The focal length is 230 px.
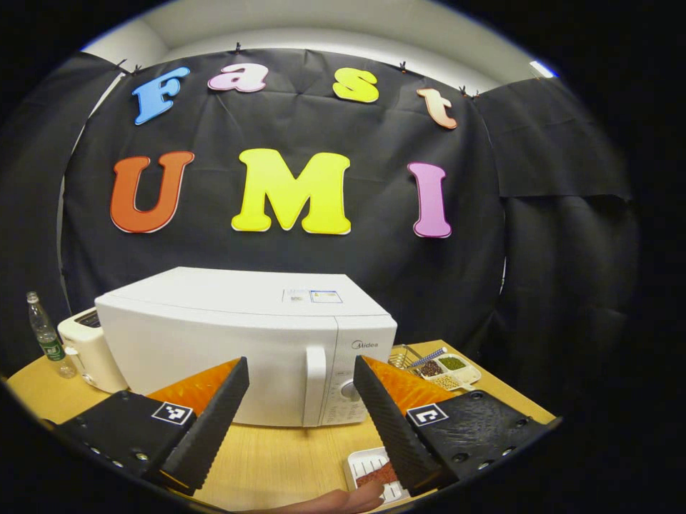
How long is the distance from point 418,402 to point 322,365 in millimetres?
149

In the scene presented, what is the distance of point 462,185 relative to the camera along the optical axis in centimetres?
74.5

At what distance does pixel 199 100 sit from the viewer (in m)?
0.482

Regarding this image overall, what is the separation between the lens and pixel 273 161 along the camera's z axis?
58.3 centimetres

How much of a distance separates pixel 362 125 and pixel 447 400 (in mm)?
825

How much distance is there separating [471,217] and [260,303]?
79.6cm

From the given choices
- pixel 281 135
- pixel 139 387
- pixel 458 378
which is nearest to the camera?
pixel 139 387

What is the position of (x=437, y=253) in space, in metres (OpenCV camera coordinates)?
(0.317, -0.013, 0.716)

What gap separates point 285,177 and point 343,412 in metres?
0.636

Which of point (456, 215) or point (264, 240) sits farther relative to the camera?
point (456, 215)

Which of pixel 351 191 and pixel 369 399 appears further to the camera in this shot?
pixel 351 191

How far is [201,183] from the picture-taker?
1.702ft

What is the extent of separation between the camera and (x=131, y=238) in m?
0.447

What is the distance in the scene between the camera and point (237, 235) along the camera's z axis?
565mm

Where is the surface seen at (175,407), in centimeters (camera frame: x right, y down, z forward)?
(-6.6, 7.3, 5.5)

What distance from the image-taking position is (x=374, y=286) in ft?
2.166

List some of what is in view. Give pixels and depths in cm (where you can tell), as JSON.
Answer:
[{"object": "microwave oven", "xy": [243, 343], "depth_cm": 20.7}, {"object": "bottle", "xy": [43, 334]}, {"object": "toaster", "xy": [82, 349]}]

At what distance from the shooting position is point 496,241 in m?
0.781
